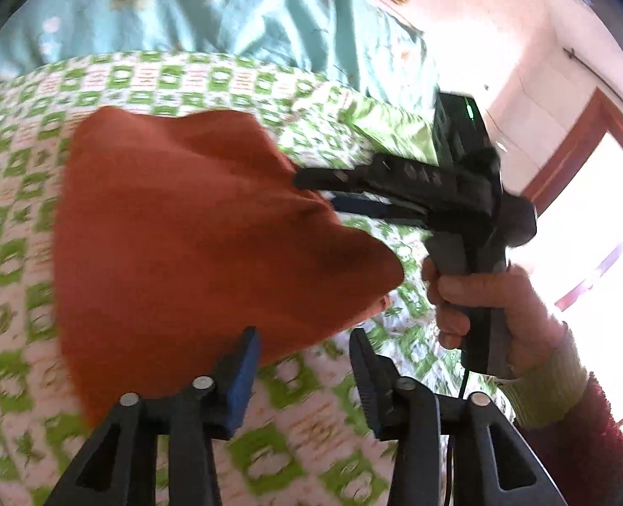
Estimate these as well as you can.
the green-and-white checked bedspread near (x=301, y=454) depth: 13 centimetres
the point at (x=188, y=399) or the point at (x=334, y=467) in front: the point at (x=188, y=399)
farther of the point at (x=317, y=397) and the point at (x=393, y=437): the point at (x=317, y=397)
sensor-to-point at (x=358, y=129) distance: 52 centimetres
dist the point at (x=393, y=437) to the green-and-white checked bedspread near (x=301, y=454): 10 centimetres
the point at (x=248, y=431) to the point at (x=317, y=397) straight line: 5 centimetres
